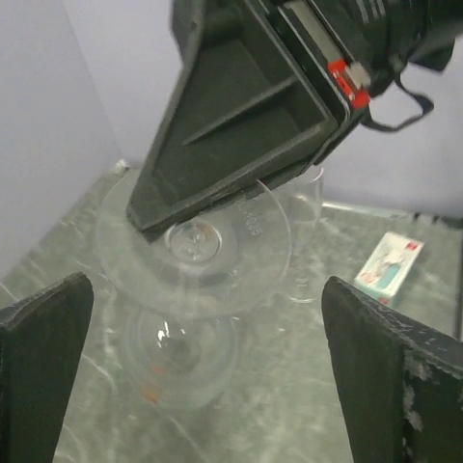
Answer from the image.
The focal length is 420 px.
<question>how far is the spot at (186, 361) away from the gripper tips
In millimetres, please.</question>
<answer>439 millimeters</answer>
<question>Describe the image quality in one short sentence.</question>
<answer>The image is somewhat soft and hazy, with the background slightly blurred.</answer>
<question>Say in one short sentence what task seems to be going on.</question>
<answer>Robot grippers seem to be handling a clear, round, see-through object above a grey surface.</answer>
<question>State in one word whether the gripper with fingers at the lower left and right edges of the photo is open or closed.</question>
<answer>Open</answer>
